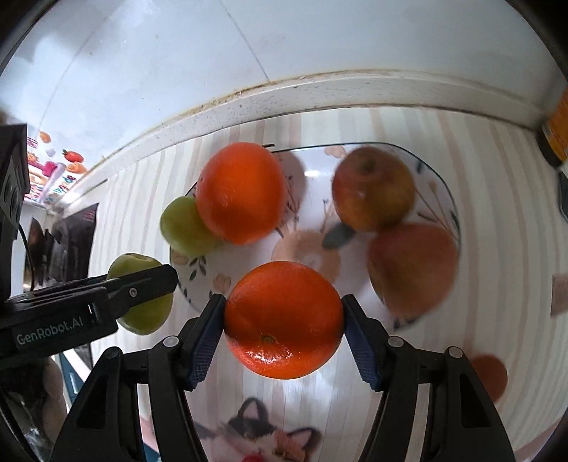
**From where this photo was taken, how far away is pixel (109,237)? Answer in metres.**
0.325 m

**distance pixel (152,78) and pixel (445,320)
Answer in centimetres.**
39.7 cm

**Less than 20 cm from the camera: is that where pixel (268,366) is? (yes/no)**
Yes

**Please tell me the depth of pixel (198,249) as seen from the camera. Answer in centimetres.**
19.2 cm

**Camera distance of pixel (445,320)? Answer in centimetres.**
14.5 cm

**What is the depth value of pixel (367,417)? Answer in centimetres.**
14.7 cm

